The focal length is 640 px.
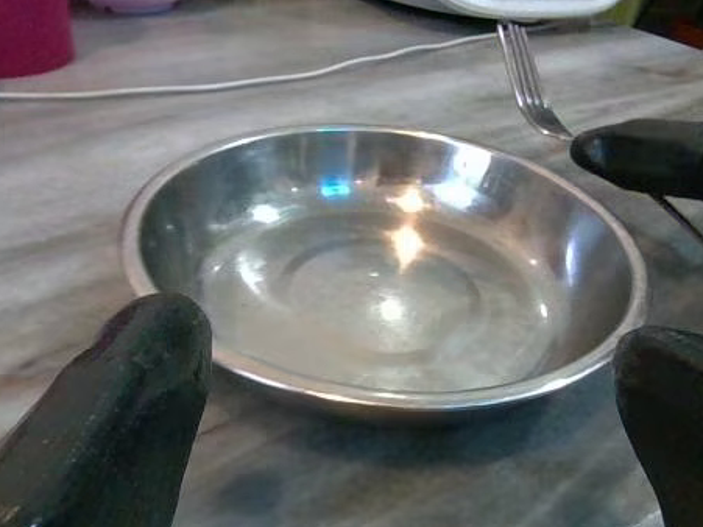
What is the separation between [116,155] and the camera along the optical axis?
0.300 meters

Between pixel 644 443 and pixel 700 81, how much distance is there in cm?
50.4

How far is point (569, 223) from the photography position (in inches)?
8.89

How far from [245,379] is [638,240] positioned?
19.4 cm

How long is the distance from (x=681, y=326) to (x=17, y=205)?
0.259 metres

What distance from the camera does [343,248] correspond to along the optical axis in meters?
0.236

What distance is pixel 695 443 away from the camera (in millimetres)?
76

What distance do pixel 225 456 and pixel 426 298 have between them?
0.090m

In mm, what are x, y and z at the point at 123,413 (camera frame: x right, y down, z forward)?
(-24, 16, 67)

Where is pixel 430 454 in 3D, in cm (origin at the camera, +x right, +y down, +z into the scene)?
(2.1, 5.1, 16.4)

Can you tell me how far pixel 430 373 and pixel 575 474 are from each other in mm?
49

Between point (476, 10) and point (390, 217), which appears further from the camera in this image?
point (476, 10)

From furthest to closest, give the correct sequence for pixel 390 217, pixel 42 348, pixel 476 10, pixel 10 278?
pixel 476 10, pixel 390 217, pixel 10 278, pixel 42 348

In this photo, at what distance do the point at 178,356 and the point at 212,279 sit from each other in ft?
0.411

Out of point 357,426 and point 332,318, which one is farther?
point 332,318

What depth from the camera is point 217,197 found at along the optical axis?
0.756 feet

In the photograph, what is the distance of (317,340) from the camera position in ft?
0.640

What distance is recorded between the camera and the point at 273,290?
0.700ft

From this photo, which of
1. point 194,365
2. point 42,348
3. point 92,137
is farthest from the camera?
point 92,137

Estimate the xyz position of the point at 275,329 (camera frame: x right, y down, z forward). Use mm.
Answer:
(-24, 21, 196)

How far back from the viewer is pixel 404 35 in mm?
531

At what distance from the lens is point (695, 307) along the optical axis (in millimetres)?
229
